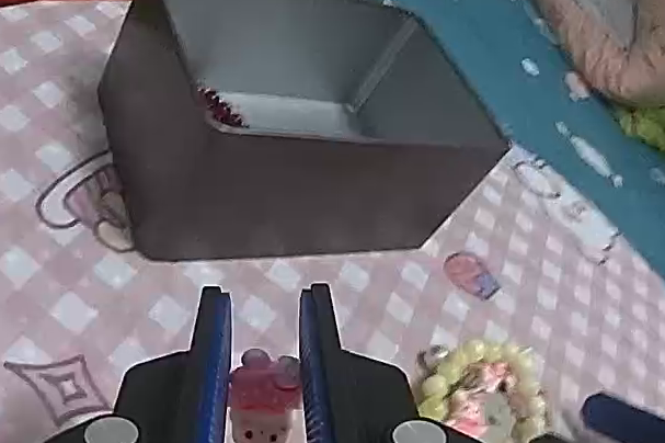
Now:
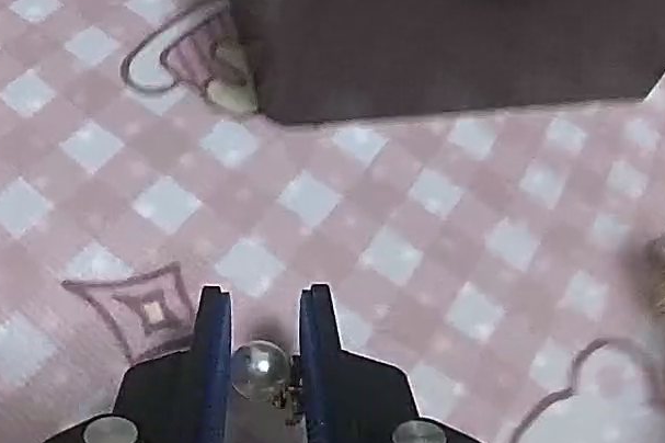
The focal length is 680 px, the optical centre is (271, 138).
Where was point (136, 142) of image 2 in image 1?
[49, 265]
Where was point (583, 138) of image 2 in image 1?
[367, 278]
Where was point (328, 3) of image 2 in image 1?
[197, 187]
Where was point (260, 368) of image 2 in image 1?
hidden
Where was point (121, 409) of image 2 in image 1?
on the gripper
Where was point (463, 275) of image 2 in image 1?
hidden
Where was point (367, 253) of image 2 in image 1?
hidden
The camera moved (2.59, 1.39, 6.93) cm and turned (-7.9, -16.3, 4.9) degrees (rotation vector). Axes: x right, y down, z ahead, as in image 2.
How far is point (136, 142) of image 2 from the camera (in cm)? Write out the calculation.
Same point in image 1: (49, 265)
Lens distortion: too large to triangulate
Estimated depth ≈ 16.6 cm
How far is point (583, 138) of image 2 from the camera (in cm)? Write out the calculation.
Same point in image 1: (367, 278)
Lens distortion: too large to triangulate
Estimated depth ≈ 19.5 cm
